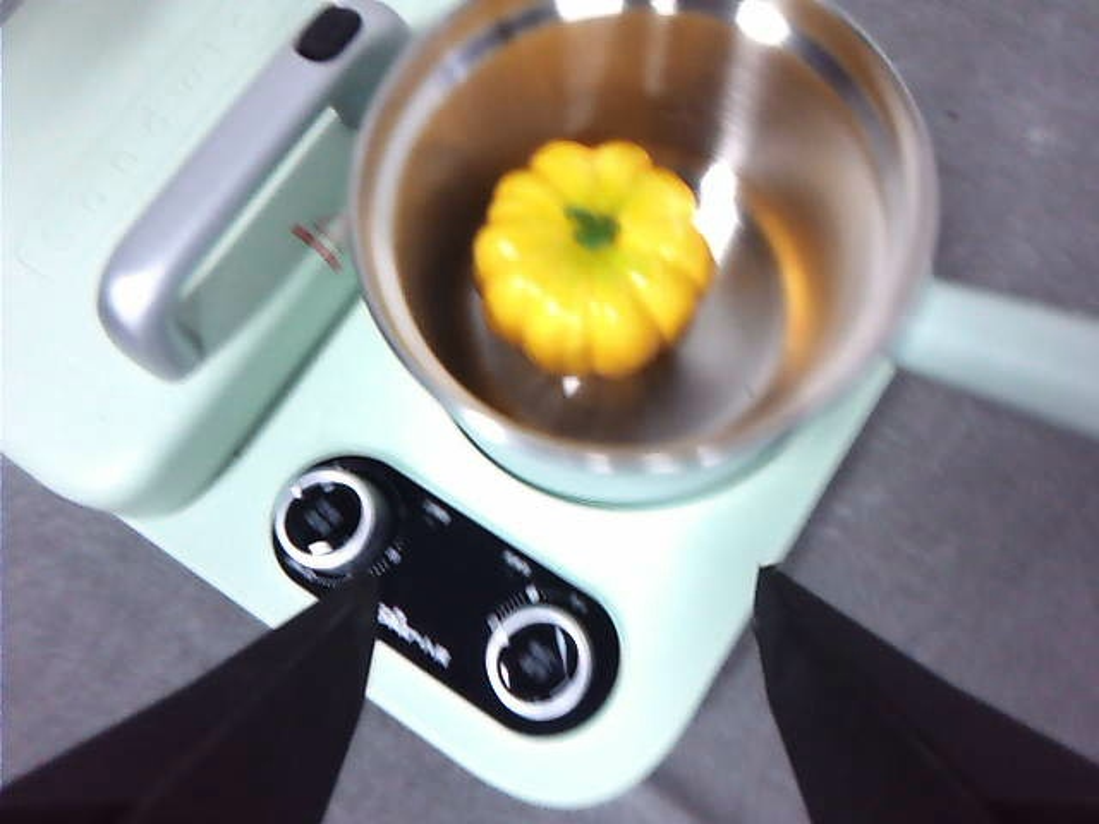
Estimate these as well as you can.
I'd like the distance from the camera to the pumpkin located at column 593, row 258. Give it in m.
0.241 metres.
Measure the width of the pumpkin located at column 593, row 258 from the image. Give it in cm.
Around 7.7 centimetres across.
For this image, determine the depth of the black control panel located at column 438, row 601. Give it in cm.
I'd estimate 26.5 centimetres.
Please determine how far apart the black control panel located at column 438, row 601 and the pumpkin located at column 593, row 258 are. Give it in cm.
12.7 centimetres or so.
